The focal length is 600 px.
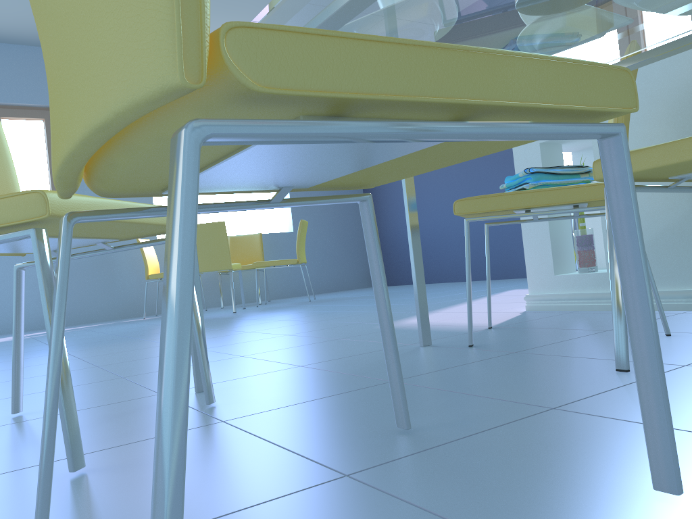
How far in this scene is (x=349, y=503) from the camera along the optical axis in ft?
1.94

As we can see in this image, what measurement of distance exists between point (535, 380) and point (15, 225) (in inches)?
34.0

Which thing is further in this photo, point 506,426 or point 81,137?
point 506,426

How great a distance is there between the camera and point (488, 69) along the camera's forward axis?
1.38 ft

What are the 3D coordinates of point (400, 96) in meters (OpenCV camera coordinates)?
(0.03, -0.10, 0.38)

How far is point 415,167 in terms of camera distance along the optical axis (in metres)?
0.69

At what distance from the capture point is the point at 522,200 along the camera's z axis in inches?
58.1

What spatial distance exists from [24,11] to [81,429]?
15.5ft

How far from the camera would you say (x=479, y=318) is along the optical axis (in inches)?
87.1

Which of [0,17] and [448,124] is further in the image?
[0,17]

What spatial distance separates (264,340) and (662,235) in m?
1.39

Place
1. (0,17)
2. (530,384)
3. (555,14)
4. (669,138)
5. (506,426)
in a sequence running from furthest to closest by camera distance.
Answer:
(0,17) → (669,138) → (530,384) → (555,14) → (506,426)

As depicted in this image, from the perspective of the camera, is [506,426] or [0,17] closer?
[506,426]

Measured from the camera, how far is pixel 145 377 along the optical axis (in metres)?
1.61

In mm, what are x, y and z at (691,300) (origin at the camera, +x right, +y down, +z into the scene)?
(1028, 122, 1783)

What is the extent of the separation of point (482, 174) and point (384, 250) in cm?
173

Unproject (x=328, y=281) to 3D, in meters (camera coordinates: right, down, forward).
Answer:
(-0.20, 0.25, 6.74)

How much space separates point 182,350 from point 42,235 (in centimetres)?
62

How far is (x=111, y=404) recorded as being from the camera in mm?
1267

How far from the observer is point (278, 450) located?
0.80 metres

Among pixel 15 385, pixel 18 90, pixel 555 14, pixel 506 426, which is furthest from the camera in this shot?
pixel 18 90

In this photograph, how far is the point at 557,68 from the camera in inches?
18.3

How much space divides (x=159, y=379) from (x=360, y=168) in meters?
0.37
